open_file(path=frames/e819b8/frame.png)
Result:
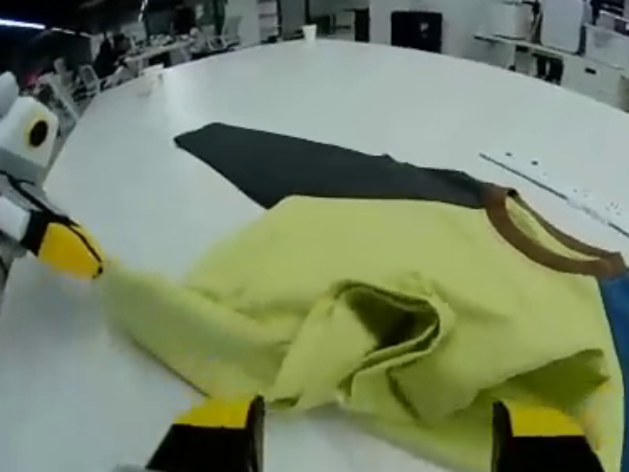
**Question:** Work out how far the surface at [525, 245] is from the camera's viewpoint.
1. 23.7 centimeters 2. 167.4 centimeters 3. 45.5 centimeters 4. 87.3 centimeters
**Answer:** 1. 23.7 centimeters

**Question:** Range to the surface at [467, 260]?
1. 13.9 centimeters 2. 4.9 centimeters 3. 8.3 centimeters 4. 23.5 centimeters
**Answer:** 4. 23.5 centimeters

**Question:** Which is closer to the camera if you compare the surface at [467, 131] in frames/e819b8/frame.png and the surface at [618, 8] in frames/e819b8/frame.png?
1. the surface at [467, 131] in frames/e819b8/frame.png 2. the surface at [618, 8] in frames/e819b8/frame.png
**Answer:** 1. the surface at [467, 131] in frames/e819b8/frame.png

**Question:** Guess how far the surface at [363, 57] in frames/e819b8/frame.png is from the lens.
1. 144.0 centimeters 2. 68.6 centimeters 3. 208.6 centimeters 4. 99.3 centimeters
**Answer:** 4. 99.3 centimeters

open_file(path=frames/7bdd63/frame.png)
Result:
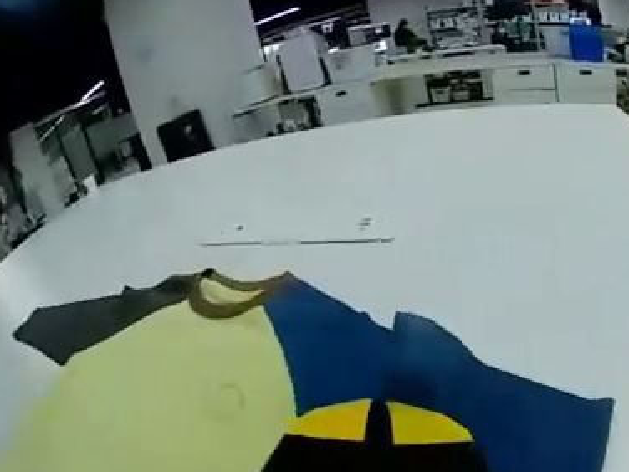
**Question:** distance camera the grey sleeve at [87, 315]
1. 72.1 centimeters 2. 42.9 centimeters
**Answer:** 2. 42.9 centimeters

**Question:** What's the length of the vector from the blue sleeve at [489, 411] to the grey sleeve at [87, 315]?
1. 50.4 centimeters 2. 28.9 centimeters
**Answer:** 1. 50.4 centimeters

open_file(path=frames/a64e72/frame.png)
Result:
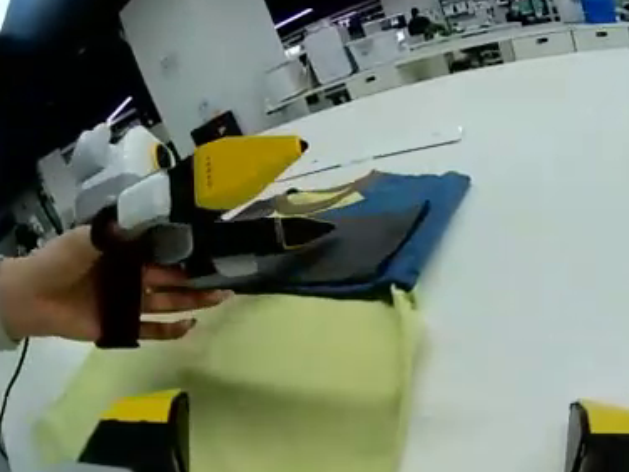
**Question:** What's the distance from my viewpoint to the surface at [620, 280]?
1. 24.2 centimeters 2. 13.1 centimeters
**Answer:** 2. 13.1 centimeters

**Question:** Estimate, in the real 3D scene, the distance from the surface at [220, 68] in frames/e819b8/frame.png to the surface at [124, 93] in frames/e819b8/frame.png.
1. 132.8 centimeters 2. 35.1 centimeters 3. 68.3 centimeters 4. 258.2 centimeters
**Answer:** 2. 35.1 centimeters

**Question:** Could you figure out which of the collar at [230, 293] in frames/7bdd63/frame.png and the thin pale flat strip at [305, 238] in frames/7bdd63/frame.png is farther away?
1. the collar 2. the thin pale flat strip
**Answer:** 2. the thin pale flat strip

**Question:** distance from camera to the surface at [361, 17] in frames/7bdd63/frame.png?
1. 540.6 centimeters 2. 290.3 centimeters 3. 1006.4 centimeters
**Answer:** 1. 540.6 centimeters

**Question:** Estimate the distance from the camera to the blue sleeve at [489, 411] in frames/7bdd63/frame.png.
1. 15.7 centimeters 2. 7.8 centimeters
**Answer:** 1. 15.7 centimeters

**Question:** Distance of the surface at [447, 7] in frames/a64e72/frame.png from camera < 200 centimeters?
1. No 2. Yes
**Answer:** 1. No

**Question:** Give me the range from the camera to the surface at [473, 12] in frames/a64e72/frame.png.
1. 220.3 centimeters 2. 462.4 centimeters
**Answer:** 2. 462.4 centimeters

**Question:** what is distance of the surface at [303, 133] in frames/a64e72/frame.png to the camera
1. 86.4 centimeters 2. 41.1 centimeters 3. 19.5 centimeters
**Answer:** 1. 86.4 centimeters

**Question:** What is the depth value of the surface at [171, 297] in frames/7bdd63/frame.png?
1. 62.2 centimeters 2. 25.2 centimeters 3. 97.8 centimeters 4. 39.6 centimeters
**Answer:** 4. 39.6 centimeters

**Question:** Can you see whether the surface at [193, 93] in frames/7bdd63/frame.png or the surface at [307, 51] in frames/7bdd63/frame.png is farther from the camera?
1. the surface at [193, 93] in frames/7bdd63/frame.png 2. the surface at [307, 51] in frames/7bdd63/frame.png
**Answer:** 1. the surface at [193, 93] in frames/7bdd63/frame.png

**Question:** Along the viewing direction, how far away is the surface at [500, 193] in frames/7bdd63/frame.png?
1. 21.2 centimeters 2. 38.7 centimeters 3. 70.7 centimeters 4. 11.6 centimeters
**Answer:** 2. 38.7 centimeters

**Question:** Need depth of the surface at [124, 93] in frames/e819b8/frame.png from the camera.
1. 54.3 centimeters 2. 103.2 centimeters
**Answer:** 2. 103.2 centimeters

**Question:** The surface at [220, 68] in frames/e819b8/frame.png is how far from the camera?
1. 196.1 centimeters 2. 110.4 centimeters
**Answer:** 2. 110.4 centimeters

